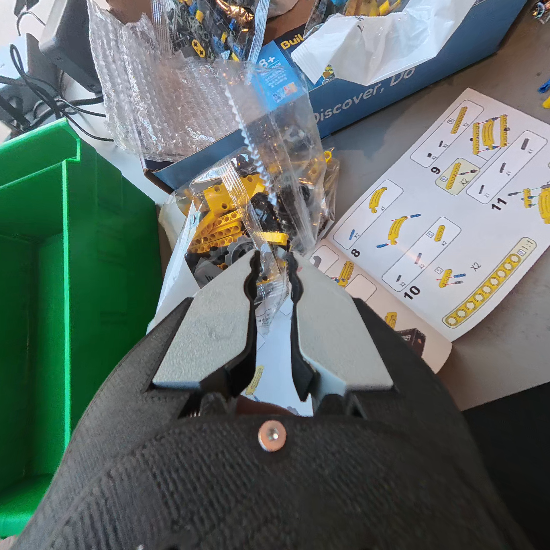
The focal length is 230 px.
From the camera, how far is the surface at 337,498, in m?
Roughly 0.042m from the viewpoint.

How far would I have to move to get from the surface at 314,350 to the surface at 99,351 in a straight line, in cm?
~15.3cm

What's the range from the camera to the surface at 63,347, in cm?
The depth is 26.0cm.

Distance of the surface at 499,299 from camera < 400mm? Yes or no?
Yes.

